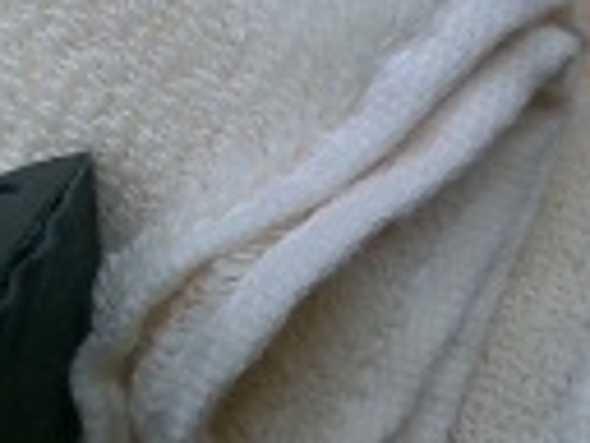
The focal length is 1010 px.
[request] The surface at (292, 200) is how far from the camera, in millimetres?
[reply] 80 mm
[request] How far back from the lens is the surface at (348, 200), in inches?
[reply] 3.1 in
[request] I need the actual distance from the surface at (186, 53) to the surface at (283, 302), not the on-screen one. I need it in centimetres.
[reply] 2.3 cm
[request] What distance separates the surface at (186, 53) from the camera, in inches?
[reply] 3.3 in
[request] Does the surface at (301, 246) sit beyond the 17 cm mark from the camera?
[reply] no
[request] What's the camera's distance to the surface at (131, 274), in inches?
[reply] 3.2 in
